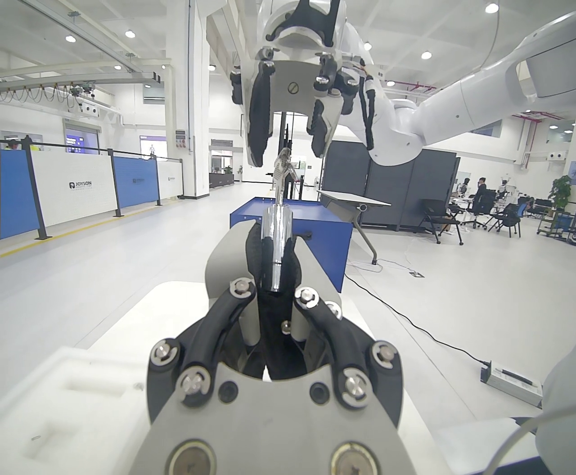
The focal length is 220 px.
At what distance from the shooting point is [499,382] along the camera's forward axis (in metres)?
1.02

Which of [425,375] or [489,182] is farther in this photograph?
[489,182]

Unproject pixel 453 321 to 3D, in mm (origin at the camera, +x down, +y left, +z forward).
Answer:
(632, -1398, 1619)

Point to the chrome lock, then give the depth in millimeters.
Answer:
(277,224), 122 millimeters

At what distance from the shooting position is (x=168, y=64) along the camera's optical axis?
4559 mm

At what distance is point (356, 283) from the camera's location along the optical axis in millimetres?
2151

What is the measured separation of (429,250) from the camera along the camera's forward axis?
3251mm

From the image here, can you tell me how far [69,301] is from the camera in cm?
146.8

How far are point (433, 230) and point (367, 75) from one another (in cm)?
468.7

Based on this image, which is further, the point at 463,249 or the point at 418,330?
the point at 463,249

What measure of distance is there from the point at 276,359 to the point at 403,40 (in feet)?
23.44

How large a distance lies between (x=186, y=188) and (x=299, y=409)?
22.854ft

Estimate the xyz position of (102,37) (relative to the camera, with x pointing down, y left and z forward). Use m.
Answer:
(-4.310, 3.647, 4.044)

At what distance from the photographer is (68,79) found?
4427 millimetres

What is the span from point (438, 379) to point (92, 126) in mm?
7836

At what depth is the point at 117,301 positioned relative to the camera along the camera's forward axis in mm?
1531

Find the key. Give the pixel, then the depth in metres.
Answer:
(281, 172), 0.142 metres

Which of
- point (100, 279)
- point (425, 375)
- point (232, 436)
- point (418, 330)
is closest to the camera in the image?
point (232, 436)

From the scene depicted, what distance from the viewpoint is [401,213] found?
13.738 feet
